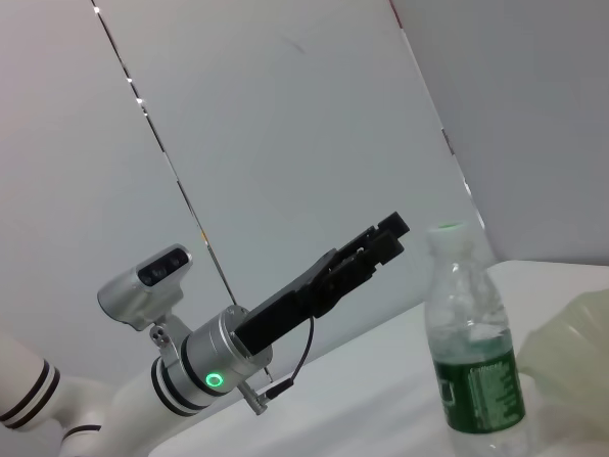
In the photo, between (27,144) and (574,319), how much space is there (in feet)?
2.20

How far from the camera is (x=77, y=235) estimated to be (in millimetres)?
822

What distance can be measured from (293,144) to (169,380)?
47.0cm

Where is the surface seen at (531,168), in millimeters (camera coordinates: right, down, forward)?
(299, -79, 813)

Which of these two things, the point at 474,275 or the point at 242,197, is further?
the point at 242,197

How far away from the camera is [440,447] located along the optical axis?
52.6 cm

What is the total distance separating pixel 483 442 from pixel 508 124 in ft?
1.59

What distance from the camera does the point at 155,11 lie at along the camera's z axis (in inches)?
32.91

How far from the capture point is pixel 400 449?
1.814ft

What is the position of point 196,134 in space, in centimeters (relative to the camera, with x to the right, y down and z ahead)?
(-14.9, -13.0, 85.9)

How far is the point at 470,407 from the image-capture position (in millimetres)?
445

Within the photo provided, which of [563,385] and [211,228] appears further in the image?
[211,228]

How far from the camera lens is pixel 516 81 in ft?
2.52

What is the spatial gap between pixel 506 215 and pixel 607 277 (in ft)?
0.68

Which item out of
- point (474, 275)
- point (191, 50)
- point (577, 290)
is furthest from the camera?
point (191, 50)

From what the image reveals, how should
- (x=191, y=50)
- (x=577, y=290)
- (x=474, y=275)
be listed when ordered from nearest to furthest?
1. (x=474, y=275)
2. (x=577, y=290)
3. (x=191, y=50)

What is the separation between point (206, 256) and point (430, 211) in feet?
1.14

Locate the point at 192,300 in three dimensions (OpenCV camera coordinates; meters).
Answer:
(-0.155, 0.100, 0.864)

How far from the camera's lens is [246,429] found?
2.475 ft

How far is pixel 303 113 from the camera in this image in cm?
89.8

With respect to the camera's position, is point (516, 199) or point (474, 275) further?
point (516, 199)

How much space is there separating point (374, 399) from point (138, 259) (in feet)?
1.23

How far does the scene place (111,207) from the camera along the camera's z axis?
83.3 cm
